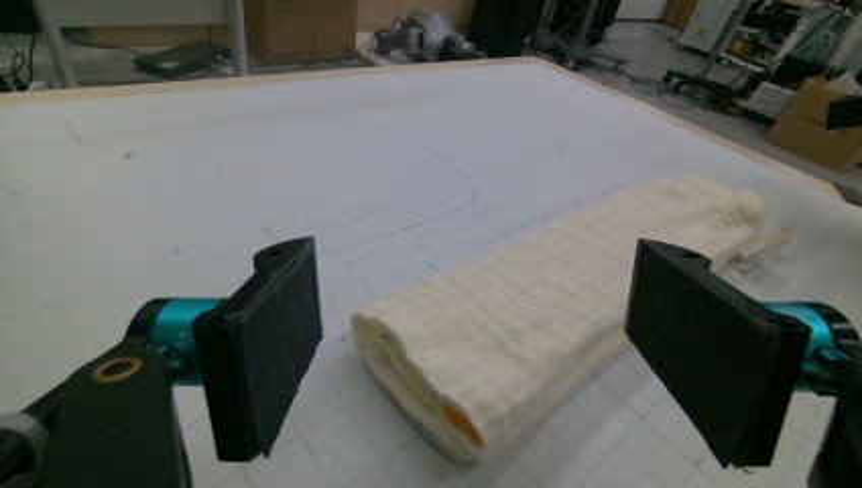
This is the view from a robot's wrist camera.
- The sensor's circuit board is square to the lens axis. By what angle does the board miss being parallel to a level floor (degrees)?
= 53
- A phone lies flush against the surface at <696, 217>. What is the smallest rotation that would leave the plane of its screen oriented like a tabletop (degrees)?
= 20
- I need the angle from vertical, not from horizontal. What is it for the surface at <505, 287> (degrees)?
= 82
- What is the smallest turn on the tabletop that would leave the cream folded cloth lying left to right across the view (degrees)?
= 39
